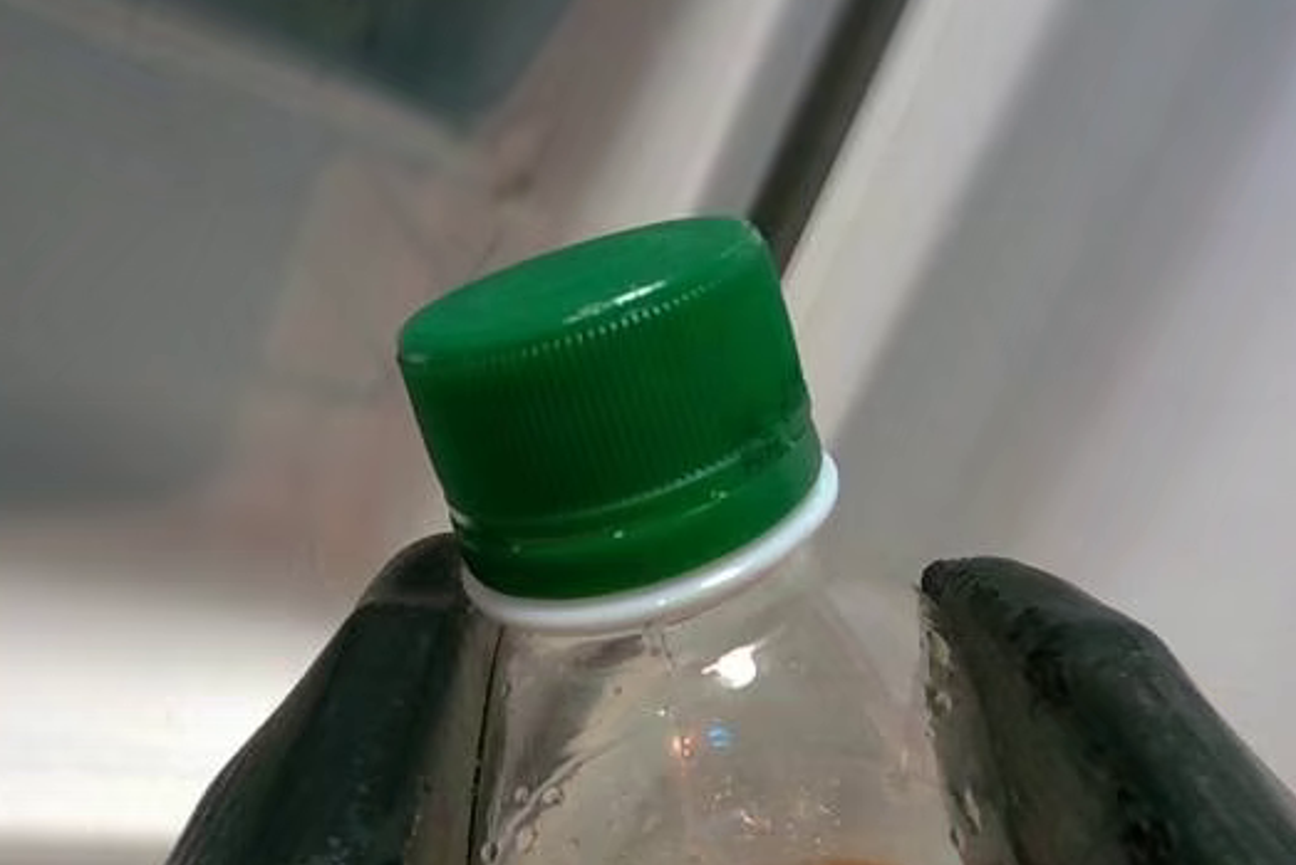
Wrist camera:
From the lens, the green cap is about 6.5cm away.
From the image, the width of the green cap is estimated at 2.8cm.
